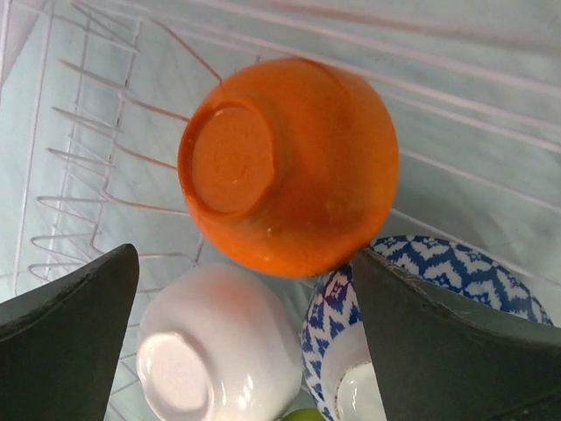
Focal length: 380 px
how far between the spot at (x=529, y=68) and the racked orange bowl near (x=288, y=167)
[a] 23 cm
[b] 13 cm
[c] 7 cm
[b]

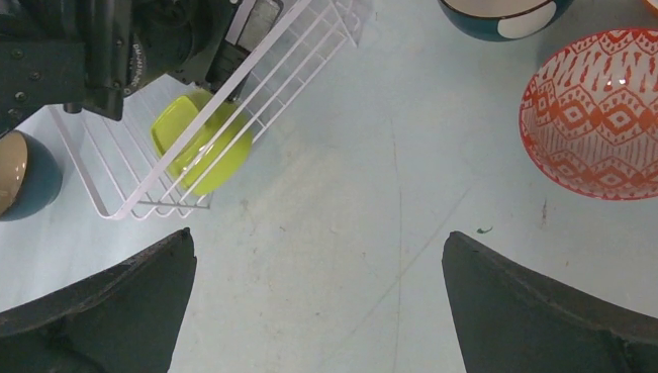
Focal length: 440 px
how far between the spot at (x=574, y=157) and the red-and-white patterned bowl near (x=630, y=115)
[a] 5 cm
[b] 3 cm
[a]

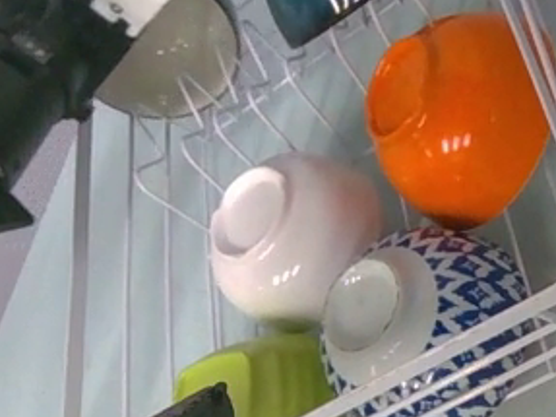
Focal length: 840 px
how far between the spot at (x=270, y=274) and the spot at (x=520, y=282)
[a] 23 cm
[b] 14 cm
[b]

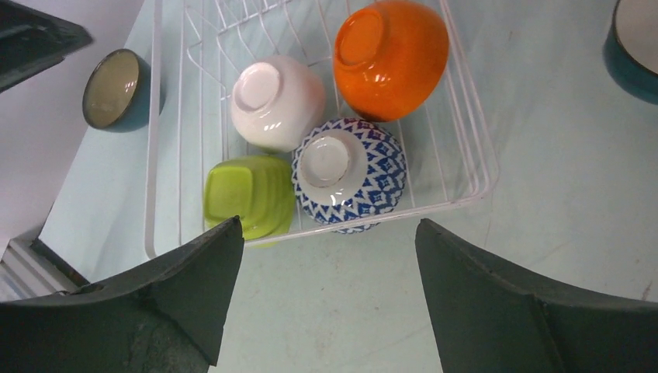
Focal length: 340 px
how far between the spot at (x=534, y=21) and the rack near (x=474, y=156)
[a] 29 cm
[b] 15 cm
[b]

